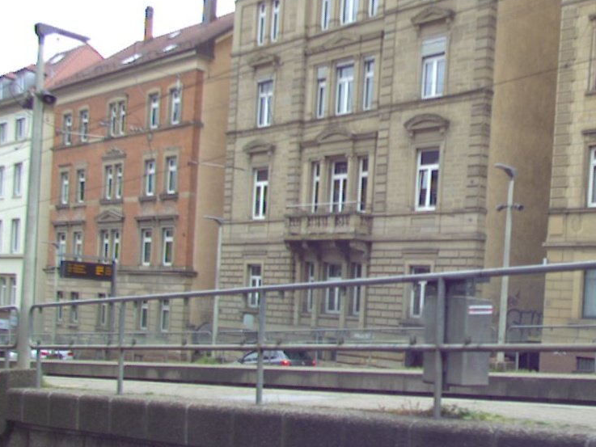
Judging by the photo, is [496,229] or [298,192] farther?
[298,192]

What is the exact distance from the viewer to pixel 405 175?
30004 millimetres

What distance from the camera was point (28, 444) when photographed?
28.3ft

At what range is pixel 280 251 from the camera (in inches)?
1369

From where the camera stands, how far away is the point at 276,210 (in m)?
35.4

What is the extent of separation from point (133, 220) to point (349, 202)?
15315 mm

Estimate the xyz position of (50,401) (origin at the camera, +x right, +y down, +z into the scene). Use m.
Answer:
(-2.43, 1.73, 8.17)

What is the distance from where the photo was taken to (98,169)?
154 ft

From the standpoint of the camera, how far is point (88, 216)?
47359 mm

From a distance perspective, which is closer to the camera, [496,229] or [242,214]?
[496,229]

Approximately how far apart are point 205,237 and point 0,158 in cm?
2231

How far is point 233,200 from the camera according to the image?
37666 millimetres

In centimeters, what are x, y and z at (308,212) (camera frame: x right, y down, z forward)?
(49, -41, 3417)

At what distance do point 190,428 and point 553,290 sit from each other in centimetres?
2049

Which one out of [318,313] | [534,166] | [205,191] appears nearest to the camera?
[534,166]

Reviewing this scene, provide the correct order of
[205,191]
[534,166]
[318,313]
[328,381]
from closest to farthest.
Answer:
[328,381]
[534,166]
[318,313]
[205,191]

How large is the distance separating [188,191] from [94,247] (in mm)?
9046

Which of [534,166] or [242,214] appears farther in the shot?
[242,214]

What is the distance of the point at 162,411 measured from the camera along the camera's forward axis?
6.70 meters

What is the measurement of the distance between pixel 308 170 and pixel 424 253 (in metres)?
7.48

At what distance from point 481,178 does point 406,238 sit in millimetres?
3693

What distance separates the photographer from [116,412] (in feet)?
23.9

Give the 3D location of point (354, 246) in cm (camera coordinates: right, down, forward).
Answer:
(217, 85, 3068)
